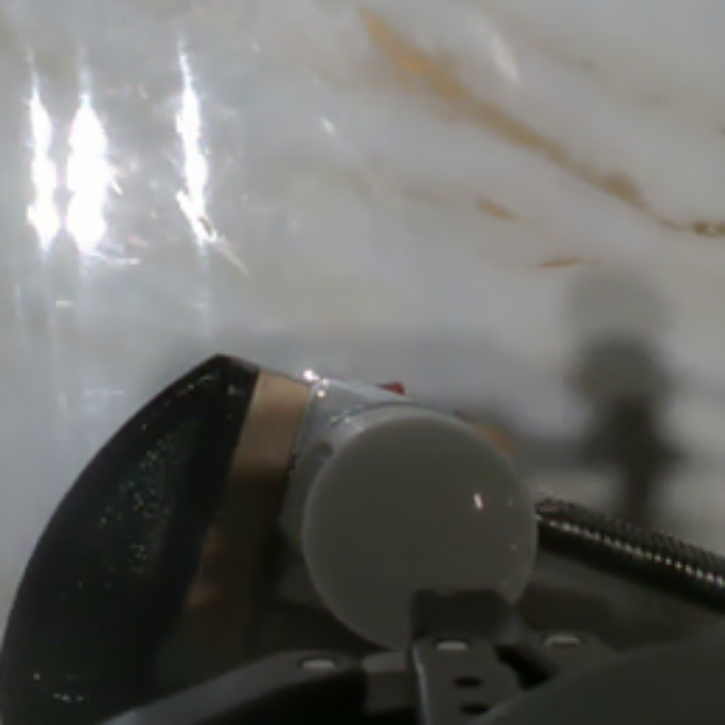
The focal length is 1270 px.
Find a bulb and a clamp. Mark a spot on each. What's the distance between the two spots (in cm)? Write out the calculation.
Bulb: pixel (417, 518), depth ~ 25.4 cm
Clamp: pixel (127, 574), depth ~ 34.5 cm
Gap in the image plane ~ 7.2 cm
Depth gap = 34.5 - 25.4 = 9.1 cm
Total distance = sqrt(gap in the image plane**2 + depth gap**2) = sqrt(7.2**2 + 9.1**2) = 11.6 cm
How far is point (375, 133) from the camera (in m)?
0.36
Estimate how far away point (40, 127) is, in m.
0.36
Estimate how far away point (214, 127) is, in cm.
36.0
